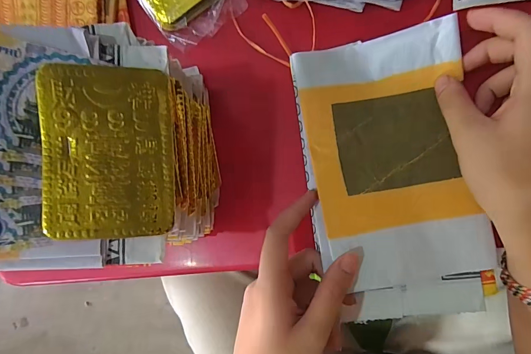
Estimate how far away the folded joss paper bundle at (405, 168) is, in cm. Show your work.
Edge pixels: (372, 39), (417, 316)
Actual size ≈ 21.3 cm
Size in pixels = sqrt((417 - 372)^2 + (316 - 39)^2) = 281 px
Focal length ≈ 330 px
Distance from the camera = focal length * actual size / size in pixels = 330 * 21.3 / 281 = 25.0 cm
